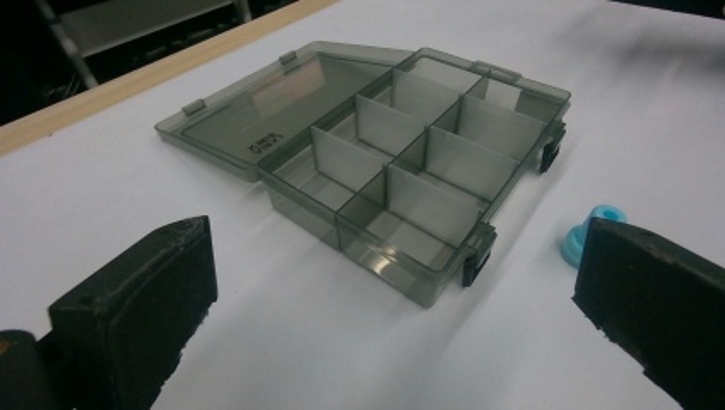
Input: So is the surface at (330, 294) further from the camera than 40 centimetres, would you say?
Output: No
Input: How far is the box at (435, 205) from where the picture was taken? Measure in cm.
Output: 22 centimetres
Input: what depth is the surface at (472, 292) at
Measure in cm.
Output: 21 centimetres
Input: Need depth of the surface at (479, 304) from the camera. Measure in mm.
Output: 210 millimetres
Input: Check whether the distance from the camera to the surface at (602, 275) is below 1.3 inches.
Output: No
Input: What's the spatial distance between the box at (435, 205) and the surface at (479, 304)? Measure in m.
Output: 0.06 metres
